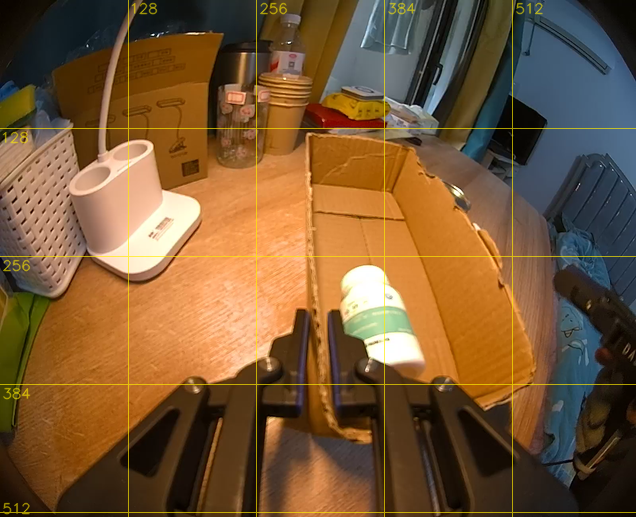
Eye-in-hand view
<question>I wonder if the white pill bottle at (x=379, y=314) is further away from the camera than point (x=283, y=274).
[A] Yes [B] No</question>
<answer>B</answer>
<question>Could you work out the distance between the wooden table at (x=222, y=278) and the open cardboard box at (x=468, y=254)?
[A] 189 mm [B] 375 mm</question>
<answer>A</answer>
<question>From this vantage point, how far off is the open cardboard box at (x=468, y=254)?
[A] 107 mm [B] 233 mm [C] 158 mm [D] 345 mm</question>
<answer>C</answer>
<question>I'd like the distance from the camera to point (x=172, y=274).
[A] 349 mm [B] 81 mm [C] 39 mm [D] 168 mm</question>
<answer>D</answer>
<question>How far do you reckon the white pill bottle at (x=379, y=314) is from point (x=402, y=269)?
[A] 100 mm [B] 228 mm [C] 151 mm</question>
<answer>A</answer>
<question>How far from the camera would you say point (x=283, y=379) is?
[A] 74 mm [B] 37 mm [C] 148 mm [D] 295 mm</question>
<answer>A</answer>
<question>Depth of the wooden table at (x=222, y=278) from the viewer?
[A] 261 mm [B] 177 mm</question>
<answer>B</answer>
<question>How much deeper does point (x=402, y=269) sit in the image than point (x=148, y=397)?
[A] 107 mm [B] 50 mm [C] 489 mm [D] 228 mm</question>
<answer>A</answer>
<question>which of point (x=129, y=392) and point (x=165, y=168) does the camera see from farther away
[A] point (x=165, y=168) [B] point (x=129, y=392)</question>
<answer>A</answer>
